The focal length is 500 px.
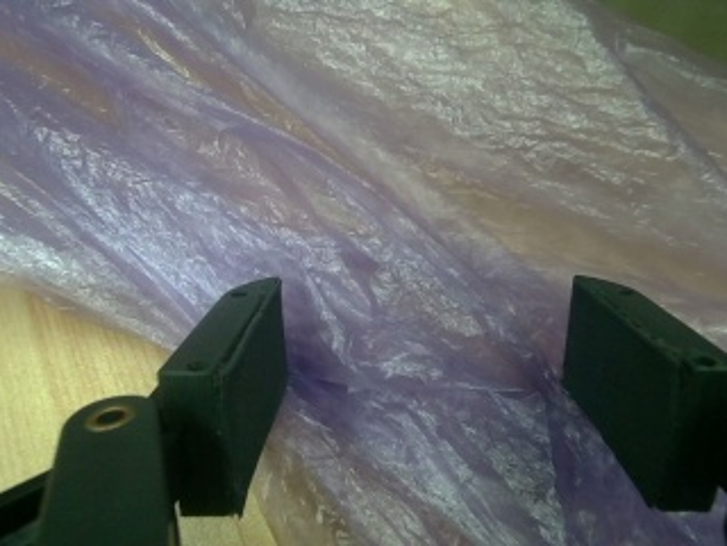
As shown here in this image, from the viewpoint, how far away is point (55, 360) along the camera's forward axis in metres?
0.11

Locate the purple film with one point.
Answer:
(414, 228)

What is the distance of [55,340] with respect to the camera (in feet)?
0.38

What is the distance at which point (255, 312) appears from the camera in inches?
3.32

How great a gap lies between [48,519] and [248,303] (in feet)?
0.14

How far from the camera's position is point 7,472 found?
101mm

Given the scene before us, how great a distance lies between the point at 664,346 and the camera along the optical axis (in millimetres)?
70

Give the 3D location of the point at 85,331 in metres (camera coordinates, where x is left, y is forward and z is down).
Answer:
(0.059, 0.107, 0.012)

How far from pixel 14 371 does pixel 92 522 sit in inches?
3.22

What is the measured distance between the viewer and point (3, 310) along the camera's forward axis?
120mm

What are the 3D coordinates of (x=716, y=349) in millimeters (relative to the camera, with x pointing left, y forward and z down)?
(-51, 69, 11)

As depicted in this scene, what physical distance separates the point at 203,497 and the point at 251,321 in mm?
26

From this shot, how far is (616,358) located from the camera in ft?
0.27

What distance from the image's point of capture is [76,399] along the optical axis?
10.9 centimetres
